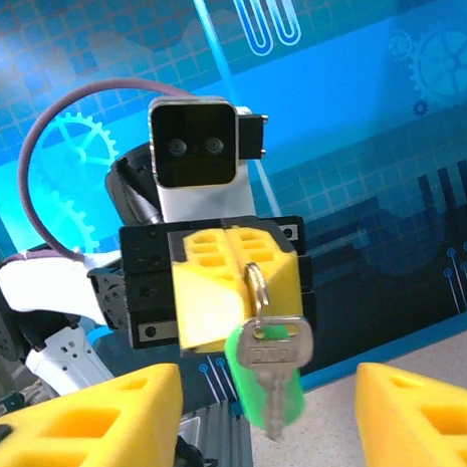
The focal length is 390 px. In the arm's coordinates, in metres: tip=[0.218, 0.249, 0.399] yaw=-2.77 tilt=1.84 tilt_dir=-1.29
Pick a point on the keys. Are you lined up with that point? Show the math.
Keys: pixel (275, 357)
Spot straight below the gripper: below the image
Gap right in the image ≈ 0.002 m
Gap up in the image ≈ 0.010 m
Image right, in the arm's axes = (cos(yaw), sin(yaw)) = (cos(-2.77), sin(-2.77)) = (-0.932, -0.363)
Image up, in the arm's axes = (-sin(yaw), cos(yaw)) = (0.363, -0.932)
Move = gap right × image right + gap up × image up = 0.002 × (-0.932, -0.363) + 0.010 × (0.363, -0.932) = (0.002, -0.010) m
New position = tip + move = (0.218, 0.249) + (0.002, -0.010) = (0.220, 0.239) m
Distance to move = √(0.002² + (-0.010)²) = 0.010 m
Lined up (within 0.02 m)? 0.010 < 0.02, so yes
